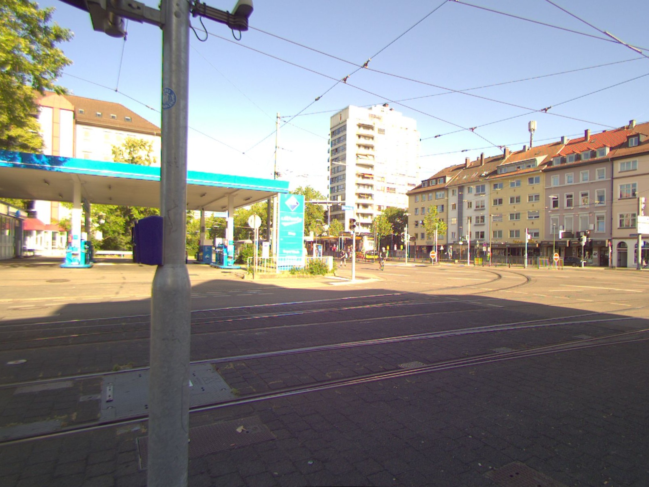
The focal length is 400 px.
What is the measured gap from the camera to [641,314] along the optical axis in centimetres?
837

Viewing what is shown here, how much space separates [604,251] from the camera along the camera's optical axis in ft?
177

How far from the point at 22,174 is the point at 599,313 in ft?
85.2

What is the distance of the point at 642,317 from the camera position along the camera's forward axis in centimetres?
804

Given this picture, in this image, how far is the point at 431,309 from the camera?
29.0 feet

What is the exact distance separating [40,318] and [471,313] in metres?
8.18

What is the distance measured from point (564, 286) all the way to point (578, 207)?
5140 centimetres

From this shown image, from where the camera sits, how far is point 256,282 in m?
16.0

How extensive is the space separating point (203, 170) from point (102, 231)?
1174 inches

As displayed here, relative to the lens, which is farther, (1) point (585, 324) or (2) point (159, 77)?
(1) point (585, 324)

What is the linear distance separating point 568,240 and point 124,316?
63007 mm

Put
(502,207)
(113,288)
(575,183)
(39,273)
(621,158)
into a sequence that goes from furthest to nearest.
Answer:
(502,207) → (575,183) → (621,158) → (39,273) → (113,288)

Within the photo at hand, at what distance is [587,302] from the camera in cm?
1020

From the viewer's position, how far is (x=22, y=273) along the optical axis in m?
16.4

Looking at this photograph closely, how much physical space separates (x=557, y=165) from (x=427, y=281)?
54922 millimetres

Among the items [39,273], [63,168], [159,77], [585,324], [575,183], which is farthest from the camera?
[575,183]

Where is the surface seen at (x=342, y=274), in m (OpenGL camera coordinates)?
(0.92, -1.50, -20.16)

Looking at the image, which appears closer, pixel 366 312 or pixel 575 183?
pixel 366 312

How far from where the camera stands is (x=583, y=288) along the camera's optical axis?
1365cm

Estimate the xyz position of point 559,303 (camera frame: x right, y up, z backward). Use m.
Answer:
(6.00, -1.48, -9.89)

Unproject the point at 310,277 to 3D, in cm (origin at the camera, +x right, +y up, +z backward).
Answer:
(-59, -149, -1799)

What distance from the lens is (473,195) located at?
74.2m

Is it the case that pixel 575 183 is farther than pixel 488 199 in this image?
No
